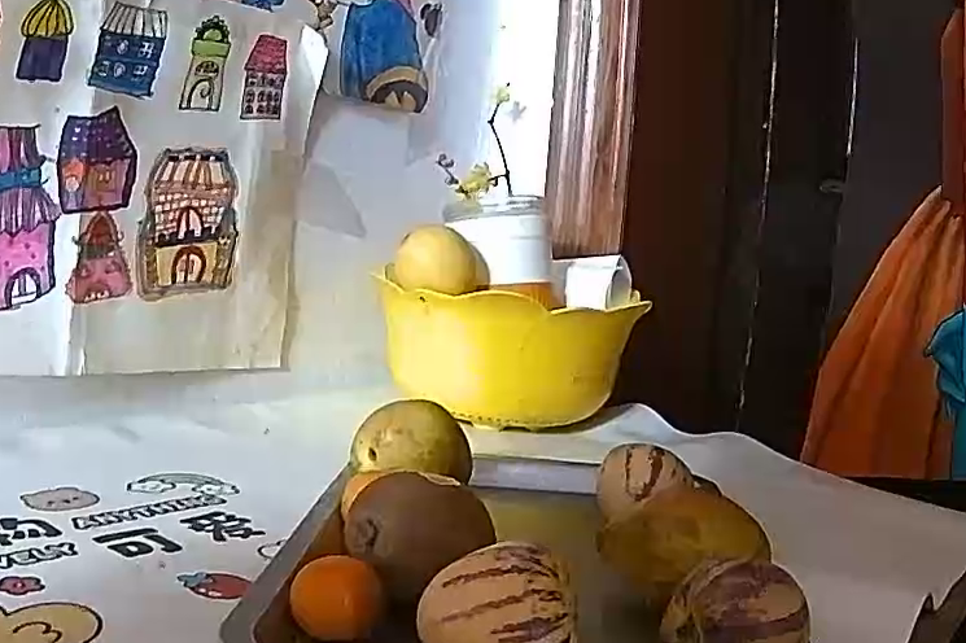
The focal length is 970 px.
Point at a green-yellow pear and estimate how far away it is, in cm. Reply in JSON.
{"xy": [409, 442], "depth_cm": 49.0}
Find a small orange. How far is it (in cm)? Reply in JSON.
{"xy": [336, 598], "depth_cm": 33.7}
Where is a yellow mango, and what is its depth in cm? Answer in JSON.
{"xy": [681, 537], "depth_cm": 36.1}
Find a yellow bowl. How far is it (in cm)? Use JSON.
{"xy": [508, 351], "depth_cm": 65.5}
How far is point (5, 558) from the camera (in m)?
0.383
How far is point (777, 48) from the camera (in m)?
0.882
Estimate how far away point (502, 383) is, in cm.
66.9
